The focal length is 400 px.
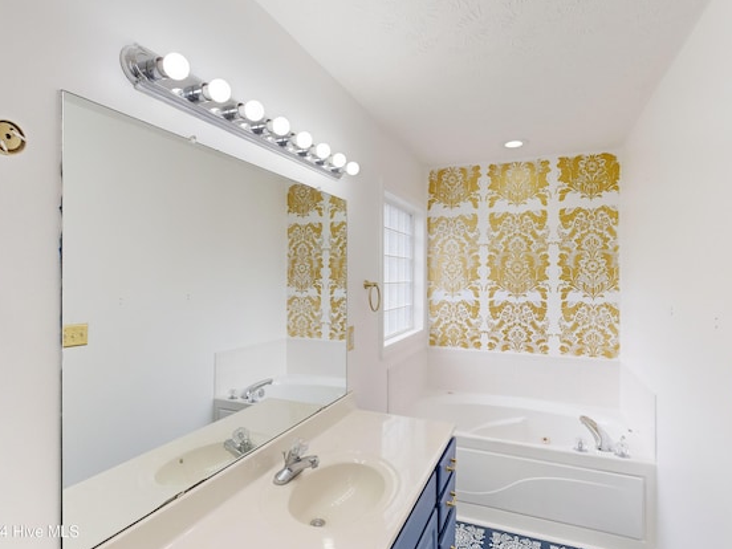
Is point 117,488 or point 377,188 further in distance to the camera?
point 377,188

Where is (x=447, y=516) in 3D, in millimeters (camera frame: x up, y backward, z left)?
(-1029, -1692, -349)

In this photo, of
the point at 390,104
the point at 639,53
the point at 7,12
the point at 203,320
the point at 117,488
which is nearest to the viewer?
the point at 7,12

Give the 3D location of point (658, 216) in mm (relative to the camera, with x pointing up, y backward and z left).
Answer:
(302, -2025, -1529)

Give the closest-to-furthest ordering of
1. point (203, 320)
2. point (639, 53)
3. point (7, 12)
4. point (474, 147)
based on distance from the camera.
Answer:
1. point (7, 12)
2. point (203, 320)
3. point (639, 53)
4. point (474, 147)

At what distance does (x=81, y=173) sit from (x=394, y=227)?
2.44 meters

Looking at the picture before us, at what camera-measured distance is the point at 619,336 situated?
2941mm

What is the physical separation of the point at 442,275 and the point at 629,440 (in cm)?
177

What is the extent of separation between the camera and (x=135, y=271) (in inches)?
42.2

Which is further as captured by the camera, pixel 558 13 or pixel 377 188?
pixel 377 188

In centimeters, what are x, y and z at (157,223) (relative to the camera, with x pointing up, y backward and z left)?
(14, -114, 57)

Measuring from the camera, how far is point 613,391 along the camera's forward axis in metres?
2.95

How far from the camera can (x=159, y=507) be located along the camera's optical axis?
105 cm

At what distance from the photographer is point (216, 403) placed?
4.33ft

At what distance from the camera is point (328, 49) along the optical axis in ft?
5.67

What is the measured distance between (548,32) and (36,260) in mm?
1825

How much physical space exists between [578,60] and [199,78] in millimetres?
1590

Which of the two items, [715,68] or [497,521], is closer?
[715,68]

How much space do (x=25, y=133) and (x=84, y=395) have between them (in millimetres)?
563

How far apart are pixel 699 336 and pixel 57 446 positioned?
204 cm

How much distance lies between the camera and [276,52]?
61.4 inches

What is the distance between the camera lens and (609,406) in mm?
2939

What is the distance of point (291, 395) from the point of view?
1.65 m
